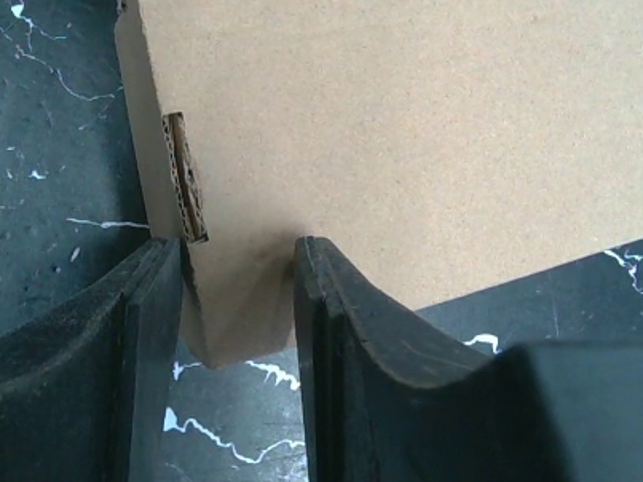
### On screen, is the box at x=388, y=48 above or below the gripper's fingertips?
Above.

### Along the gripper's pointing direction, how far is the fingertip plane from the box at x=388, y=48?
0.046 meters.

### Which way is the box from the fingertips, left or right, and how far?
Right: 0.040 meters.

